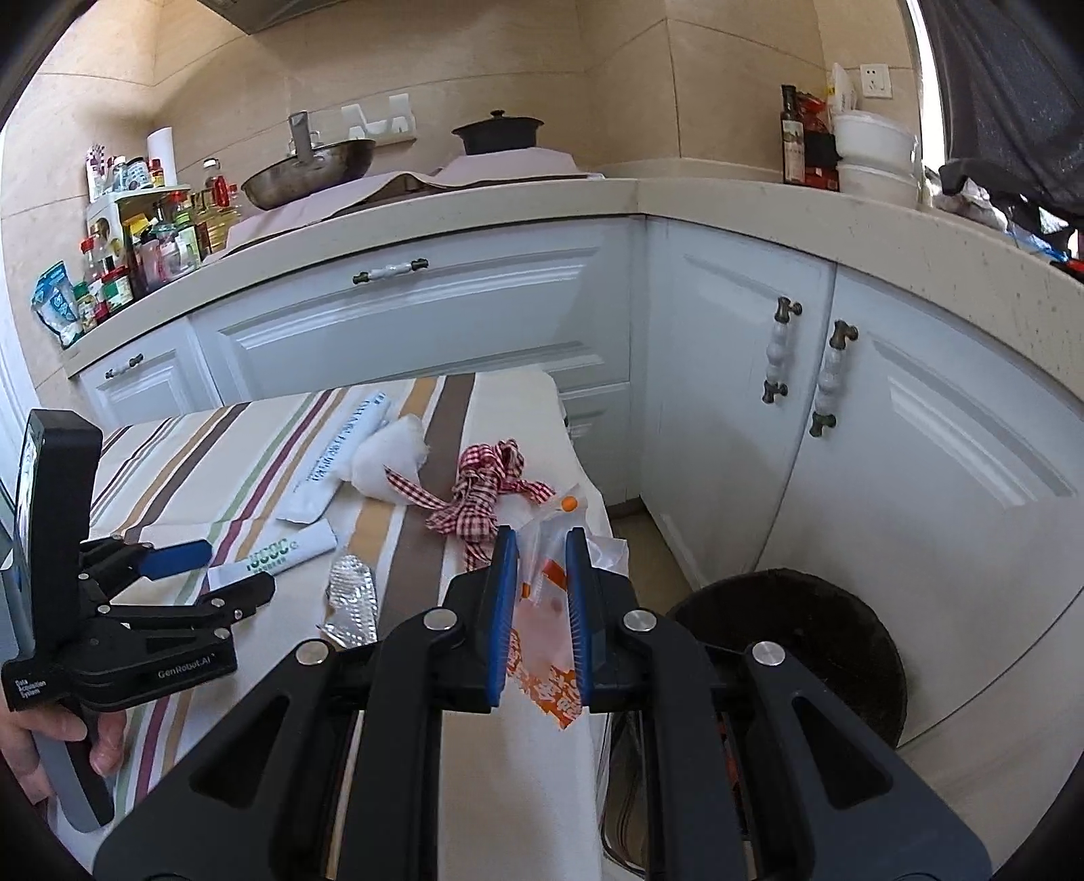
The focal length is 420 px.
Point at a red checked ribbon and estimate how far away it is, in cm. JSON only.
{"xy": [491, 472], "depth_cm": 23.4}
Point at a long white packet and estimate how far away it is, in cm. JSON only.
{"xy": [306, 503], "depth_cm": 24.3}
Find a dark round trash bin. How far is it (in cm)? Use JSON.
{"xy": [796, 610], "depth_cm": 35.8}
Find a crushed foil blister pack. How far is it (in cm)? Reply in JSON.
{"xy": [351, 591], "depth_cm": 17.9}
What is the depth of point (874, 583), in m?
0.30
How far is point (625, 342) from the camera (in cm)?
75.3
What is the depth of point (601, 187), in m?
0.57
